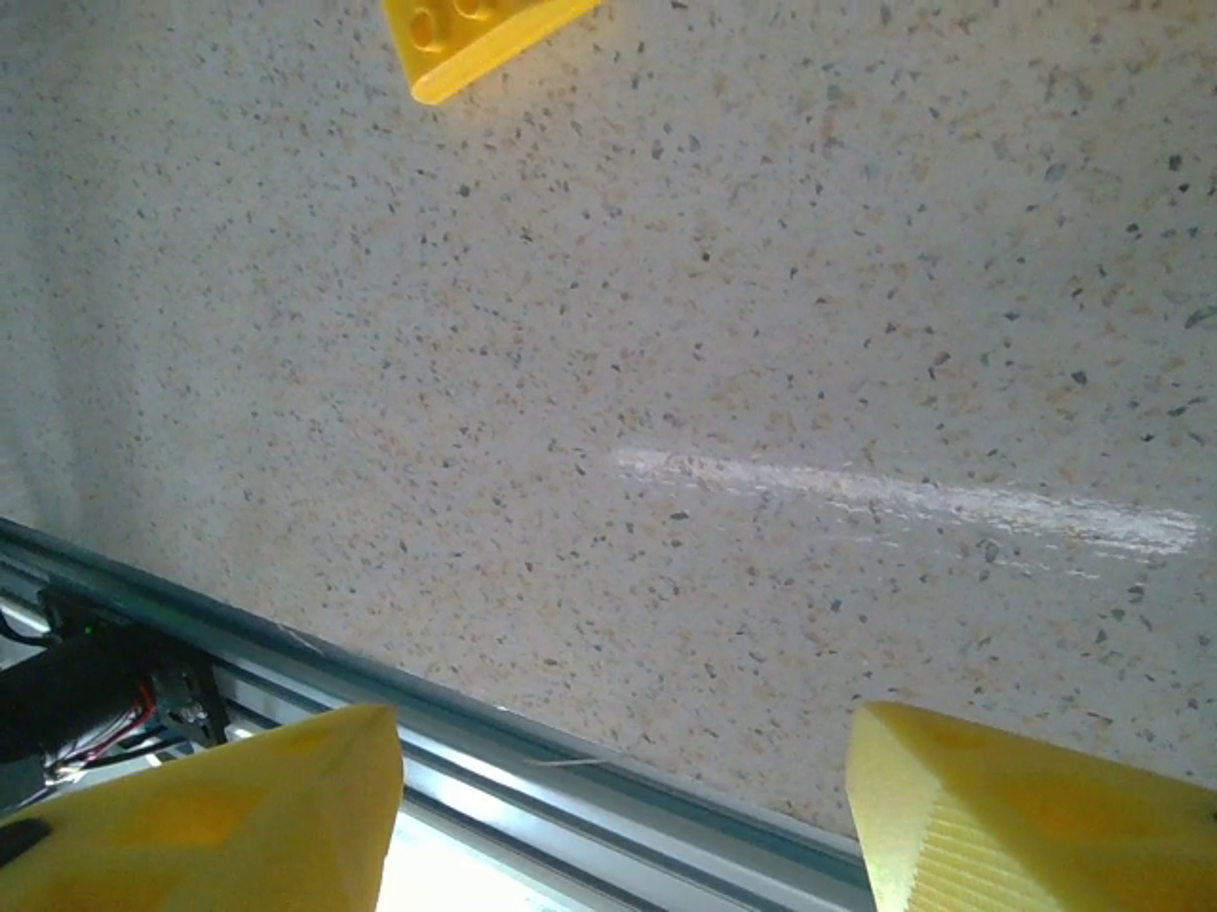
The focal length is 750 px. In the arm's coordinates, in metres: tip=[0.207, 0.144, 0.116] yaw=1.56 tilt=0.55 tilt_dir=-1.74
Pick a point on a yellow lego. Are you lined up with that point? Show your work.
Yellow lego: at (449, 42)
Spot straight below the gripper: (855, 463)
Offset right in the picture ≈ -0.098 m
Offset up in the picture ≈ 0.095 m
Picture right, in the arm's axes = (cos(yaw), sin(yaw)) = (cos(1.56), sin(1.56)) = (0.011, 1.000)
Picture up, in the arm's axes = (-sin(yaw), cos(yaw)) = (-1.000, 0.011)
Move = offset right × picture right + offset up × picture up = -0.098 × (0.011, 1.000) + 0.095 × (-1.000, 0.011) = (-0.096, -0.097) m
Target = tip + move = (0.207, 0.144) + (-0.096, -0.097) = (0.111, 0.047) m
Length of the move = √((-0.096)² + (-0.097)²) = 0.136 m
Lined up (within 0.02 m)? 0.136 ≥ 0.02, so no
